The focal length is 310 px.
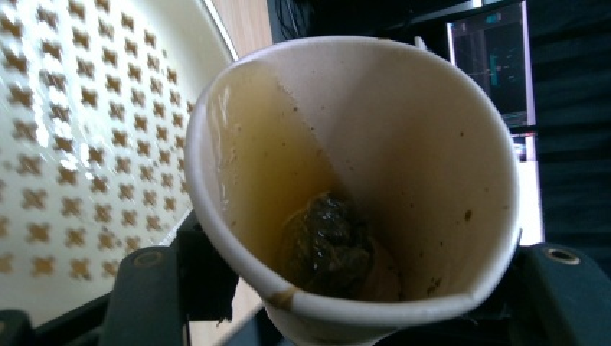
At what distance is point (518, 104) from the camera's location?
1636 millimetres

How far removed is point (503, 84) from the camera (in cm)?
163.5

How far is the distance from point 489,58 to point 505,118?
331mm

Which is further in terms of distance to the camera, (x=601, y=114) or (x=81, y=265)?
(x=601, y=114)

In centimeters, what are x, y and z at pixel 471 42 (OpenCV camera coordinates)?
(88.5, -69.0, 164.8)

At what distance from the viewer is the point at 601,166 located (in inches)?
66.48

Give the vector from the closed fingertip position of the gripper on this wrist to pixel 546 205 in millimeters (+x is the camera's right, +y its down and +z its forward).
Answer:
(1407, 185, 1706)

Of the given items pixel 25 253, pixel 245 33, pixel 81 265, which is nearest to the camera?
pixel 25 253

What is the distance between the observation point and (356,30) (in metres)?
1.73

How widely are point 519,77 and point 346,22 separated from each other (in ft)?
3.13

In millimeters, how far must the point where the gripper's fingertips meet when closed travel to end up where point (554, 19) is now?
2124

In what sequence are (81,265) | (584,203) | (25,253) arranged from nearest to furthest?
(25,253), (81,265), (584,203)

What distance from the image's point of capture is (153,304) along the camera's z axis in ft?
0.18

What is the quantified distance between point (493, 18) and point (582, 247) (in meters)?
1.40

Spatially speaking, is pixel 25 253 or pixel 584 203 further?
pixel 584 203

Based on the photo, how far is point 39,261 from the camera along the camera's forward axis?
0.18 m

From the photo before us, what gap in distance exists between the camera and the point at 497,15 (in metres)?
1.59

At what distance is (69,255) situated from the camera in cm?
19.8

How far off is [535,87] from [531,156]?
0.38 metres

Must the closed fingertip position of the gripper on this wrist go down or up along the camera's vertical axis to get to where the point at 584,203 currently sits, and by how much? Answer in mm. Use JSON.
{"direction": "down", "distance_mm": 170}

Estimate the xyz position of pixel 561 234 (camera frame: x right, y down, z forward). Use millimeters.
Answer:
(1504, 361, 1823)

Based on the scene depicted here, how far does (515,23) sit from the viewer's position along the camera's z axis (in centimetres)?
157.3

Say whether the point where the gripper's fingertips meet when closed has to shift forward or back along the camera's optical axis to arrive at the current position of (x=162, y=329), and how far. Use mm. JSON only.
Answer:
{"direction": "back", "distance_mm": 61}

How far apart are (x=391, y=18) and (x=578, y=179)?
54.16 inches

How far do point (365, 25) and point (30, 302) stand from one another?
6.010 feet

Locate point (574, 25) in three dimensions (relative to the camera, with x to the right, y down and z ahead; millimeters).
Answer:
(1378, -755, 1595)
